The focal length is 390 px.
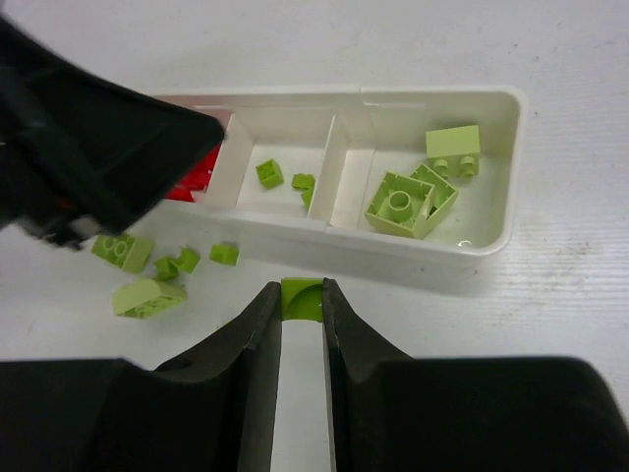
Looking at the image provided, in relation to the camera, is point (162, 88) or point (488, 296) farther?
point (162, 88)

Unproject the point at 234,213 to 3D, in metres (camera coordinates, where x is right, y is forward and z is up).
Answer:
(-0.053, 0.251, 0.016)

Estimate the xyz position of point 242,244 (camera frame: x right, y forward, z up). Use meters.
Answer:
(-0.060, 0.318, -0.005)

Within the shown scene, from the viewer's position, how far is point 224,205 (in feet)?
1.01

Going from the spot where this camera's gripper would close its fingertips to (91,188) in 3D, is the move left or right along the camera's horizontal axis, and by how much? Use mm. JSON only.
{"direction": "left", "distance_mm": 81}

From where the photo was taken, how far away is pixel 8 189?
136mm

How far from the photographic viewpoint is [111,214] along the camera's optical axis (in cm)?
15.5

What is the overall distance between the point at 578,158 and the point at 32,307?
19.26 inches

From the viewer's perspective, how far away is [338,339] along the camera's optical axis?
0.289 ft

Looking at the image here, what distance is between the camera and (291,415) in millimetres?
265

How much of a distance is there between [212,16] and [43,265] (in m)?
0.32

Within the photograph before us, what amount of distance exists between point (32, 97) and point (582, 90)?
1.000 ft

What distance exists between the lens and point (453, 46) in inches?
11.73

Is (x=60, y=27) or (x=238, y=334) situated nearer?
(x=238, y=334)

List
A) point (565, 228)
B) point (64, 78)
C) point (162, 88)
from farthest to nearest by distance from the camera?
point (162, 88)
point (565, 228)
point (64, 78)

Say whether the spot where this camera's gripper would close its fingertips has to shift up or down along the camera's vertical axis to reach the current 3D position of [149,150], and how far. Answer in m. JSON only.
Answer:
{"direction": "up", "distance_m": 0.060}

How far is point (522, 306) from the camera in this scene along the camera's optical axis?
233 millimetres

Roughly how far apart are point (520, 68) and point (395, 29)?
10.7 cm

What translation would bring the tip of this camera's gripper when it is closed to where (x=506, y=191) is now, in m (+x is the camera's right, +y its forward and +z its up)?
(0.104, 0.052, 0.044)

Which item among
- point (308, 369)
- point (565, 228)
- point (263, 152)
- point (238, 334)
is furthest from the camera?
point (263, 152)

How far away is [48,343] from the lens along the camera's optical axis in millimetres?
365

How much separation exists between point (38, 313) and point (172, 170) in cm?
30.4

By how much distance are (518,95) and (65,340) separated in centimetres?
41.2

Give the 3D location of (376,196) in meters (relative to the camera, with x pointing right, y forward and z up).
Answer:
(0.037, 0.236, 0.026)

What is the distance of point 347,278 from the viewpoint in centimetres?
27.8

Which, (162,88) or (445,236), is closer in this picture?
(445,236)

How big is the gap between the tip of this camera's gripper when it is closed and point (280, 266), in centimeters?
15.2
